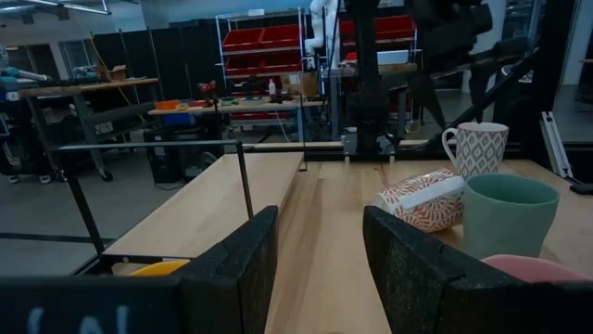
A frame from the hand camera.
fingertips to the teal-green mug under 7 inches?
No
